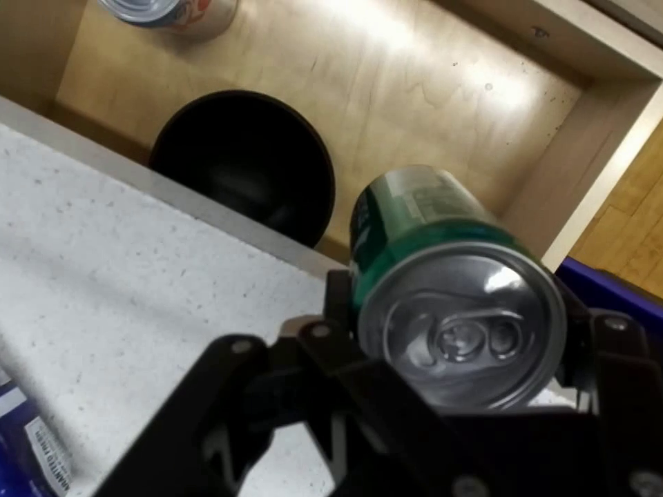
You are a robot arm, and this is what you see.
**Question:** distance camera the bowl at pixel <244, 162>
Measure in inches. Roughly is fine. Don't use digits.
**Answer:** Fourteen inches.

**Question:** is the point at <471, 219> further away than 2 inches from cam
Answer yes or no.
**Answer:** Yes.

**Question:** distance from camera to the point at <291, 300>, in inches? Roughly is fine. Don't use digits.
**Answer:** Ten inches.

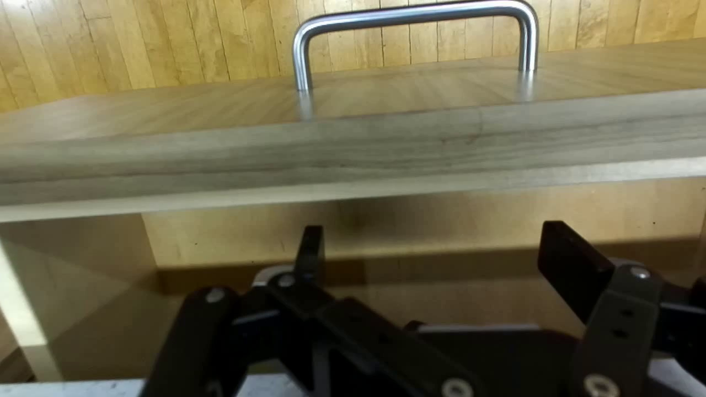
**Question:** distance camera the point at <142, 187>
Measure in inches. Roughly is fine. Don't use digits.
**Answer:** Five inches.

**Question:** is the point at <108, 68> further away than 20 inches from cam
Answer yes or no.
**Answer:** Yes.

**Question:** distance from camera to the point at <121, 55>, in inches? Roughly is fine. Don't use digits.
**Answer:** Thirty-five inches.

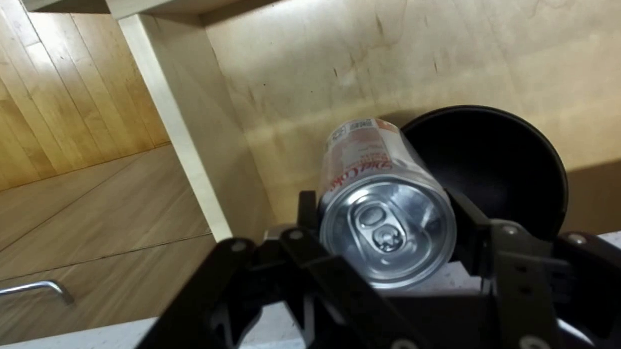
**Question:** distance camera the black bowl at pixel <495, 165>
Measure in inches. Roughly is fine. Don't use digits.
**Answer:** Ten inches.

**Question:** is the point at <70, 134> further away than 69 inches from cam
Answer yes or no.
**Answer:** No.

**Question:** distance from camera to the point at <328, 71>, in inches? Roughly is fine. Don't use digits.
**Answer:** Eleven inches.

